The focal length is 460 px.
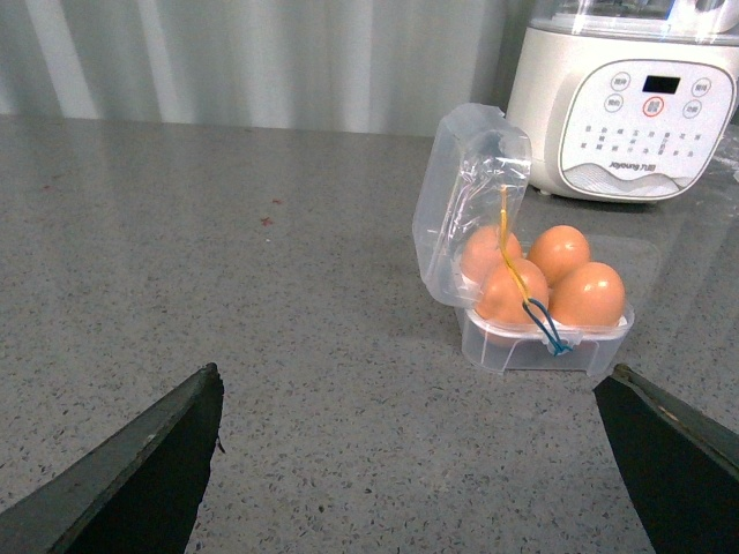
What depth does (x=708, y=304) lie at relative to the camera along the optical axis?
14.04 inches

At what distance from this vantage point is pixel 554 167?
47.7 cm

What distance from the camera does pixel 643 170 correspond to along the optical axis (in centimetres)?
46.0

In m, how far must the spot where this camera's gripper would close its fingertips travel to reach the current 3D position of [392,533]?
0.117

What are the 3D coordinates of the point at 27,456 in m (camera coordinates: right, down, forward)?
(-0.157, 0.079, 0.210)

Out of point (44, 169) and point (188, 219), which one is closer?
point (188, 219)

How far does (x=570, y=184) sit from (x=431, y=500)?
0.388 metres

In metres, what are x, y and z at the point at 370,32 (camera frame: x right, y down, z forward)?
(0.002, -0.360, 0.657)

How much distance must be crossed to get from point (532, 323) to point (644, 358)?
98 mm

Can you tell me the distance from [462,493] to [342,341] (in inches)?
4.72

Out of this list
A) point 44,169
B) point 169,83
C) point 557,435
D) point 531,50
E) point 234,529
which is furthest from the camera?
point 169,83

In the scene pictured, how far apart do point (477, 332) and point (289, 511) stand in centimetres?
13.6

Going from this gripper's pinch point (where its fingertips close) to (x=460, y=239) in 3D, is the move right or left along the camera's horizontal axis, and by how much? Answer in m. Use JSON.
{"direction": "right", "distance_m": 0.037}

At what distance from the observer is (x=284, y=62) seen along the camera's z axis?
26.81 inches

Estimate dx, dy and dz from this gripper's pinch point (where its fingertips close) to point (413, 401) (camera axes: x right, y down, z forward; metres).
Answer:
(0.016, 0.042, 0.149)

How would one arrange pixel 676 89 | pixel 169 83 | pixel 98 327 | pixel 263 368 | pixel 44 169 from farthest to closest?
pixel 169 83, pixel 44 169, pixel 676 89, pixel 98 327, pixel 263 368

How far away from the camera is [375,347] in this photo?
288 millimetres

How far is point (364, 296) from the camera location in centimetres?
33.8

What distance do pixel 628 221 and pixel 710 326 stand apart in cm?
18.8

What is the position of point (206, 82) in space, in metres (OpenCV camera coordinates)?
(-0.248, -0.307, 0.697)

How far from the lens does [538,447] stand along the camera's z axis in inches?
8.98

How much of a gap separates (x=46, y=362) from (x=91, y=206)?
247mm

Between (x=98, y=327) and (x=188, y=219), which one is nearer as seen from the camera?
(x=98, y=327)

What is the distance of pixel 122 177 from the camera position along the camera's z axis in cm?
52.6

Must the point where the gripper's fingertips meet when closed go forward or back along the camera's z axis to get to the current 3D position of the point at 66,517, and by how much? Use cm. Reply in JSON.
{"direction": "back", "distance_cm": 4.3}

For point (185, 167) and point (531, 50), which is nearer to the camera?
point (531, 50)

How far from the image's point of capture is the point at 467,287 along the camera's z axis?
0.254 metres
